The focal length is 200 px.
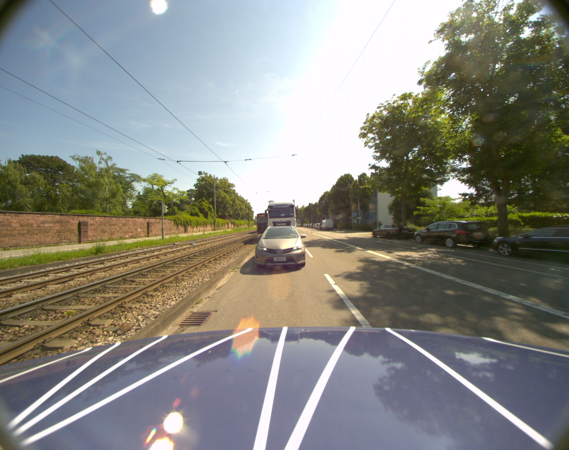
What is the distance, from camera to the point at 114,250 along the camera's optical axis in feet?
35.6

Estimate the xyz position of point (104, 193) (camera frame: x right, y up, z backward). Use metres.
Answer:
(-30.20, 5.67, -33.39)

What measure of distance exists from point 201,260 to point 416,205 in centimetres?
2666

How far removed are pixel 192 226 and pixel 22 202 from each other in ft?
88.4

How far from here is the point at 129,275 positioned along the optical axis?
6.81 meters

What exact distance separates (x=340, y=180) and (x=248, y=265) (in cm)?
4443

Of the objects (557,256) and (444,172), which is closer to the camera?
(557,256)

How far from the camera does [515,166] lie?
426 inches

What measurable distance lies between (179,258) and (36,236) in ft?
30.4

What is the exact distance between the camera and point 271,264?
6.16m

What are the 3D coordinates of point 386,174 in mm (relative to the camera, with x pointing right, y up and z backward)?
(11759, 6158, -23258)

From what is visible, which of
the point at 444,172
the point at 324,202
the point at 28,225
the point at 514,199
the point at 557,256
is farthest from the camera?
the point at 324,202

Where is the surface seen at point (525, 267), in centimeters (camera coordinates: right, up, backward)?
(872, -147, -726)

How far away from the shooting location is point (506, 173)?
1097 cm

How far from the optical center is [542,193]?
2367 centimetres

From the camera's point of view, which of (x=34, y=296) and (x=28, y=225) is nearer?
(x=34, y=296)

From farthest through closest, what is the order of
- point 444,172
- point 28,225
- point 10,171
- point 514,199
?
point 10,171, point 514,199, point 444,172, point 28,225

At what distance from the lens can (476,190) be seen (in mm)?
29579

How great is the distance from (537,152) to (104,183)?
47422 millimetres

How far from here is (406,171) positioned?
21.4m

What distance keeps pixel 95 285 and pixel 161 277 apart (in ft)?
5.30

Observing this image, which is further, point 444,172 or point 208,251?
point 444,172

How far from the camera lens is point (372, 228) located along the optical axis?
3781 centimetres
